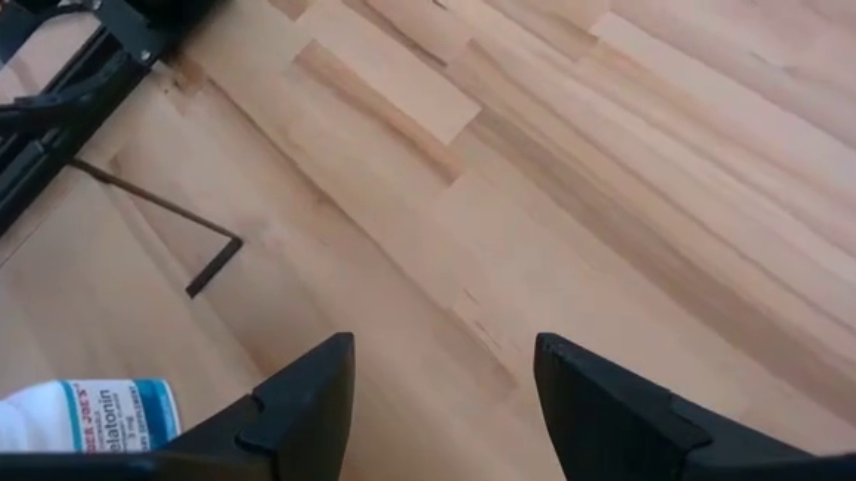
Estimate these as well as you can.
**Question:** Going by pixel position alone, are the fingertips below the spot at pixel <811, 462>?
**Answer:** no

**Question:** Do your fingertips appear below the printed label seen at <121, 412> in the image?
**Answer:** no

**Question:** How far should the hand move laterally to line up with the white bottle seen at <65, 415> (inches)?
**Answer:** left: 5.4

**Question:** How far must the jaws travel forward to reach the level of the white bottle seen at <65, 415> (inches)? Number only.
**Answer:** 1.9

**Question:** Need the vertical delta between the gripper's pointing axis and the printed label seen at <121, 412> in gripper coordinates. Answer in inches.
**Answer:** down: 2.7

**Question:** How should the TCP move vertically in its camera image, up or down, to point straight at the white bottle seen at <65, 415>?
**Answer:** down

